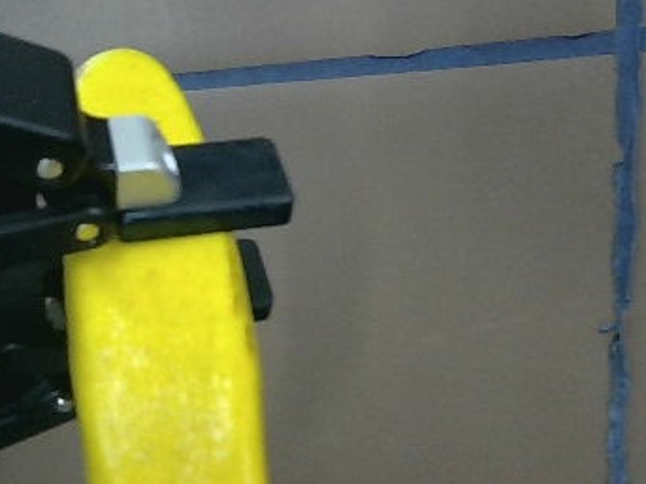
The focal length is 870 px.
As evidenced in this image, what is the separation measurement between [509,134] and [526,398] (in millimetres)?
104

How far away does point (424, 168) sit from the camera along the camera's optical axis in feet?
1.24

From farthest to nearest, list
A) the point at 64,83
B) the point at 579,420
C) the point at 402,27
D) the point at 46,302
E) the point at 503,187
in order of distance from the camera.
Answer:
the point at 402,27 > the point at 503,187 > the point at 579,420 > the point at 46,302 > the point at 64,83

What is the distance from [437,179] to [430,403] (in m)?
0.09

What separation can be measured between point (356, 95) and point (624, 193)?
0.410 ft

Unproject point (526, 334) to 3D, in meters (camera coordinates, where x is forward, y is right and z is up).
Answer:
(0.350, 0.078, -0.035)

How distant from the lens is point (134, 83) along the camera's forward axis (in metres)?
0.23

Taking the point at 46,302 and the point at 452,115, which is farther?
the point at 452,115

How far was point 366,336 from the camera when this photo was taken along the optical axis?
1.258 feet

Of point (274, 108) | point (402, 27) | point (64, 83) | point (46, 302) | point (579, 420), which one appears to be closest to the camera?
point (64, 83)

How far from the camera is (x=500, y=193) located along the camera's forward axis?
362 mm

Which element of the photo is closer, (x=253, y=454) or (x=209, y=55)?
(x=253, y=454)

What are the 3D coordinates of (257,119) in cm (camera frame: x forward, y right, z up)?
(42.6, -3.2, 6.0)

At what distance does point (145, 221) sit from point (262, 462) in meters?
0.06

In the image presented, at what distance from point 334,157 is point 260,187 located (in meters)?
0.21

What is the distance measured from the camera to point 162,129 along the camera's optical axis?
21.8cm

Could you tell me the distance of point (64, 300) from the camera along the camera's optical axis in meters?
0.19

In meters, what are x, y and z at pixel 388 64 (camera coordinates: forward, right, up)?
(0.393, 0.030, 0.080)

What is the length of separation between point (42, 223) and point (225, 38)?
0.947 ft

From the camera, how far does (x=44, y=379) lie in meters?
0.20

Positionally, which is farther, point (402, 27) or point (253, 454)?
point (402, 27)

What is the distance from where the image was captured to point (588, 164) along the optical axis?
1.134ft

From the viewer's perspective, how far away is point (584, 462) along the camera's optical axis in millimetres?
335
